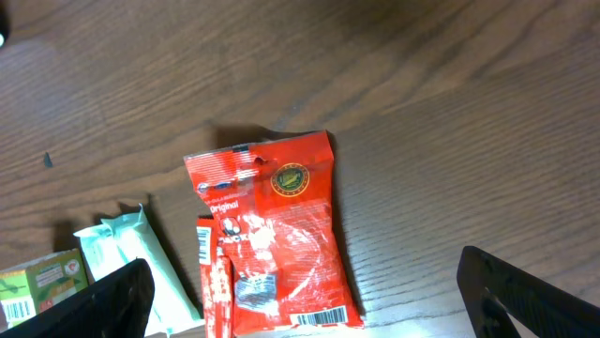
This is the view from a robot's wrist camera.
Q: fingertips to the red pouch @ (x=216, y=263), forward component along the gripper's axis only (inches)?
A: Around 5.4 in to go.
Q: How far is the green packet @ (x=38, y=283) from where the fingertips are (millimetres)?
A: It's 302 mm.
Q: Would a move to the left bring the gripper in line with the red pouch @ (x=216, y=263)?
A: Yes
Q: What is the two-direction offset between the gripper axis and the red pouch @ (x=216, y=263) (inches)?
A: Shift 2.9 in to the left and 4.7 in down.
